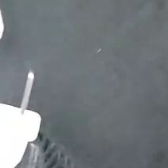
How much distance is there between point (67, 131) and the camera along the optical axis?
0.161 meters

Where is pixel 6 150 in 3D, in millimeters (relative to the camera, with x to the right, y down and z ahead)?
(-23, 21, 108)

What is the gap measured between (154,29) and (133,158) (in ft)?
0.193

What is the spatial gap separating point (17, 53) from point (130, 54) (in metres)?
0.050

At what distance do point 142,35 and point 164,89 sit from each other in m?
0.027

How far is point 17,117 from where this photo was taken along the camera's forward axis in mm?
109

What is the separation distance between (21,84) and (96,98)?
0.112 ft

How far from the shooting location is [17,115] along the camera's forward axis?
0.110 m

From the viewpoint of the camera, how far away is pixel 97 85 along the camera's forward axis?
0.163 m

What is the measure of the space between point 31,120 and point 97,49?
0.061 meters

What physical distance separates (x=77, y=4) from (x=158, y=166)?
83mm

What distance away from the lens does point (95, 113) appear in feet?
0.538

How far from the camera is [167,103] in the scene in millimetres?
175

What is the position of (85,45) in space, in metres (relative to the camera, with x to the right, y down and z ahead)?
(0.001, -0.017, 0.159)

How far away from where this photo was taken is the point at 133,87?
6.63 inches

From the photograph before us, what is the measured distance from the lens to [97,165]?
167 mm

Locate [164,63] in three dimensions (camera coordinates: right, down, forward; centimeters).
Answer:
(3.5, -0.9, 17.2)

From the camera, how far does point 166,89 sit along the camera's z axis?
17.4cm
